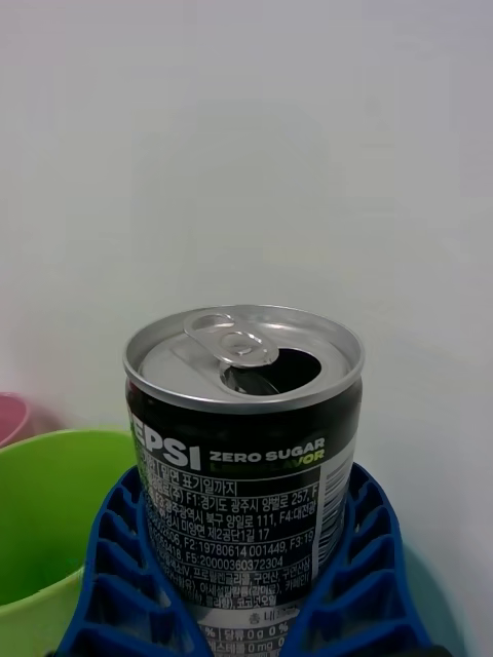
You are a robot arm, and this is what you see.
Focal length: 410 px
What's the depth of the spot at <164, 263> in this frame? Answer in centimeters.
27.0

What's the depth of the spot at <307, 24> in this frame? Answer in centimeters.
18.2

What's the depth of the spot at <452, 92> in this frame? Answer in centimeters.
16.3

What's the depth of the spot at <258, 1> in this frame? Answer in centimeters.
19.1

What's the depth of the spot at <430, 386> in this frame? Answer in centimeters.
20.4

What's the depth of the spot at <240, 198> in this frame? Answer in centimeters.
22.6

